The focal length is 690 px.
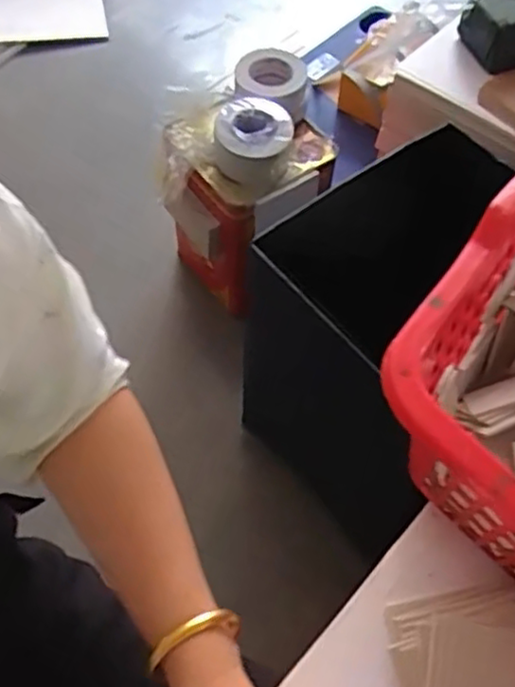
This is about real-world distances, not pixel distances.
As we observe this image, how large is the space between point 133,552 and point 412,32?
1436mm

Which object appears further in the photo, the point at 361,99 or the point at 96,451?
the point at 361,99

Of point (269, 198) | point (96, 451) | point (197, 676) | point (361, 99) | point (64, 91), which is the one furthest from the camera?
point (64, 91)

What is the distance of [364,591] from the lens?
0.459 metres

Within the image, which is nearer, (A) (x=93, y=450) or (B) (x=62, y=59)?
(A) (x=93, y=450)

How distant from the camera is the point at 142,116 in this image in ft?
6.105

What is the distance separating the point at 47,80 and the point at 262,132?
40.19 inches

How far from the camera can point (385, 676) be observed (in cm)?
42.5

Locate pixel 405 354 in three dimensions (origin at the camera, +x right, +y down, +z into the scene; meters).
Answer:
(0.078, 0.006, 0.365)

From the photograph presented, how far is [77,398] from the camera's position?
0.401m

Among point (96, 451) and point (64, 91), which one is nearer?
point (96, 451)

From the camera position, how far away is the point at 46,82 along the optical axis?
1901mm

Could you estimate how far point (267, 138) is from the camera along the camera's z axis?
1144mm

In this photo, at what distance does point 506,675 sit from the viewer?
0.413 meters

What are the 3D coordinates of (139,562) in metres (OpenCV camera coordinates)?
(-0.070, 0.130, 0.413)

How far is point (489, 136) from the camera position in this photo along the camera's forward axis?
3.959ft

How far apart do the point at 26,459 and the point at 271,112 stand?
910 mm

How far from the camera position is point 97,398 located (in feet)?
1.368

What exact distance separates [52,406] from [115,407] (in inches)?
2.35

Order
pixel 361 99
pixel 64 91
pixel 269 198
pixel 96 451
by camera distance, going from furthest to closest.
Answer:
1. pixel 64 91
2. pixel 361 99
3. pixel 269 198
4. pixel 96 451

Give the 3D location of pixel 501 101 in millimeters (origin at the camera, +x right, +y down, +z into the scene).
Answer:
(430, -426, 1214)

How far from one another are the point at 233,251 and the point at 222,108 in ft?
0.849

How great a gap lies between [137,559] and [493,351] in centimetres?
27.5
